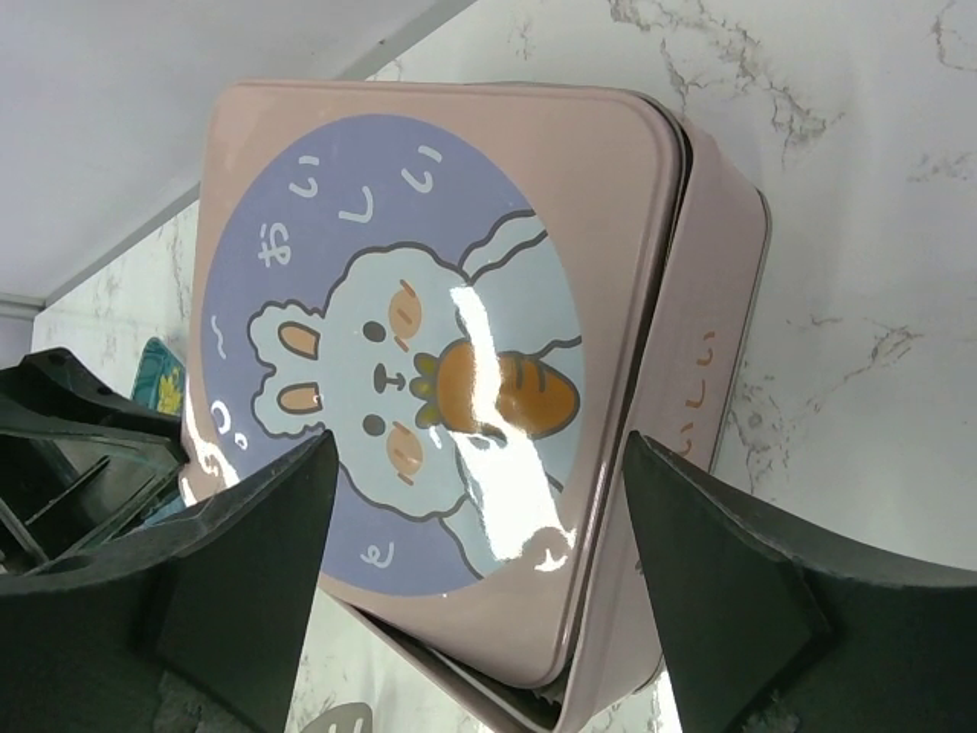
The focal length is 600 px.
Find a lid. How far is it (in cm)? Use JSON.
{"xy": [429, 260], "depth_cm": 17.8}
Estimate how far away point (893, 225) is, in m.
0.168
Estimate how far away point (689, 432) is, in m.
0.176
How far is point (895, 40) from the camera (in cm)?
17.3
